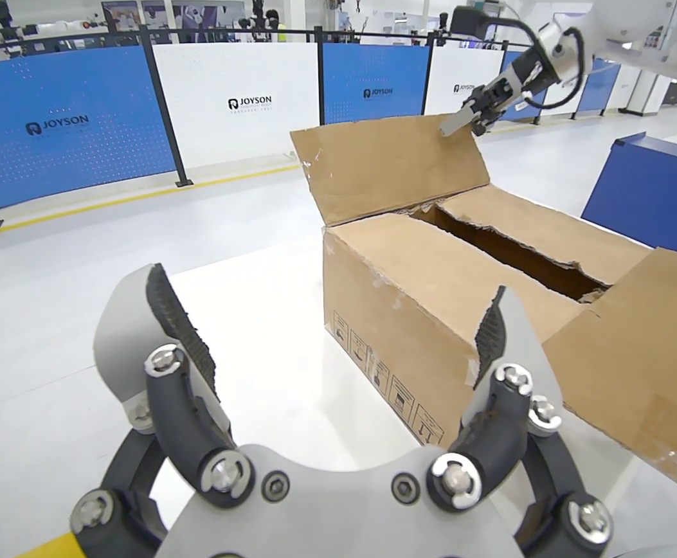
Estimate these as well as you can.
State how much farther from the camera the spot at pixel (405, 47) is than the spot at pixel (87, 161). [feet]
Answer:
3.0
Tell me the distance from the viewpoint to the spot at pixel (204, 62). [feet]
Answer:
7.5
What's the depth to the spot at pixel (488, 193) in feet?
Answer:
1.5
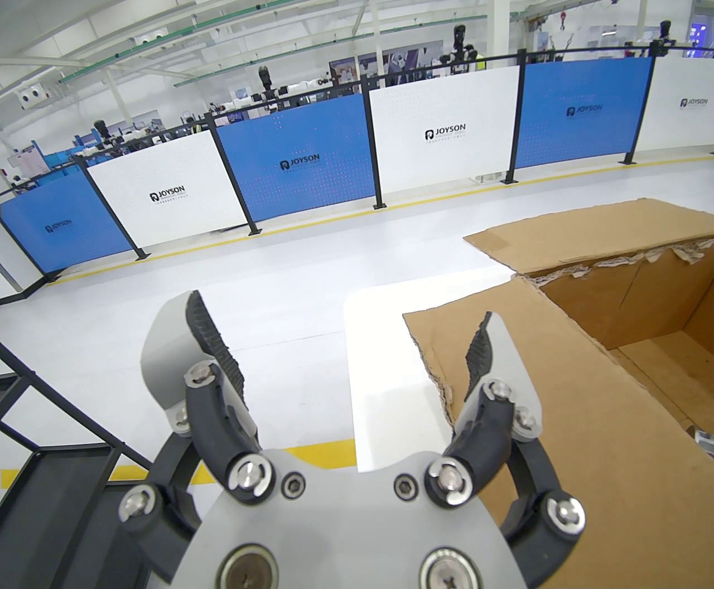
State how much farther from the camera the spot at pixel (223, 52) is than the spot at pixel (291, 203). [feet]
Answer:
8.7
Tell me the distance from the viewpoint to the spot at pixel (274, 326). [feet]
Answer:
5.2
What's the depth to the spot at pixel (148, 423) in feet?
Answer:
3.9
